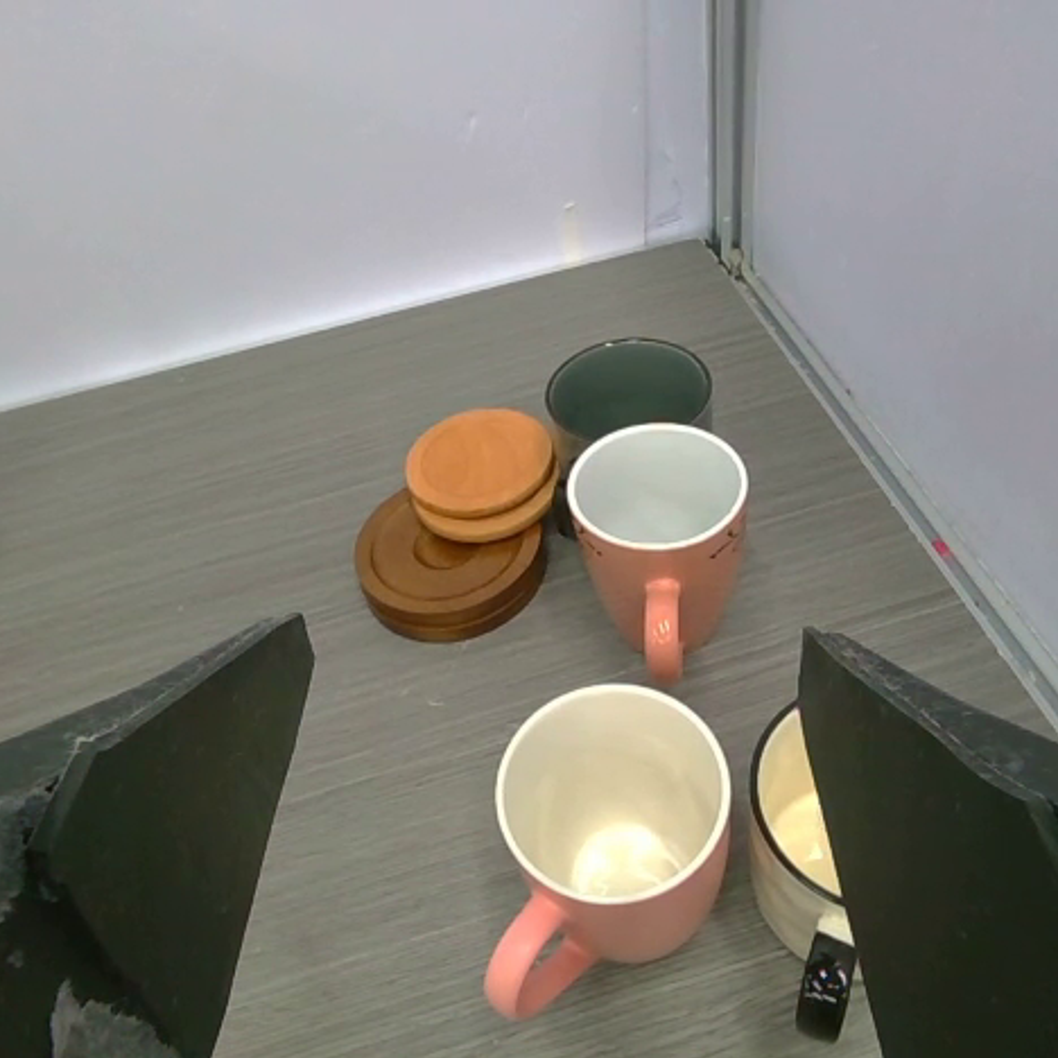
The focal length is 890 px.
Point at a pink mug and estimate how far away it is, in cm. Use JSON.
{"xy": [613, 785], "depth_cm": 36.0}
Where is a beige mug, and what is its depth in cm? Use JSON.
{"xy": [794, 871], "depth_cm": 30.6}
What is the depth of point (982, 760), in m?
0.088
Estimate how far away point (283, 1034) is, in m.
0.361
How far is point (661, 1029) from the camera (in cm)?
34.5
